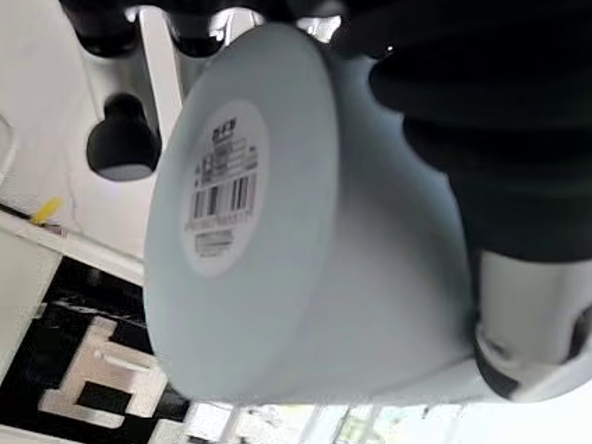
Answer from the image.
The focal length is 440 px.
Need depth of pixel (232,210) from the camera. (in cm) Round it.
9 centimeters
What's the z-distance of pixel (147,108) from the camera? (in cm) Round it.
13 centimeters
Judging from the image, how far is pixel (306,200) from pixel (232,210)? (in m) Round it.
0.02 meters
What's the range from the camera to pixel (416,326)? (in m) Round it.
0.08 meters
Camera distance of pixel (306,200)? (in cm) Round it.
7 centimeters
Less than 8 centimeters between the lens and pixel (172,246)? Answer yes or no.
no
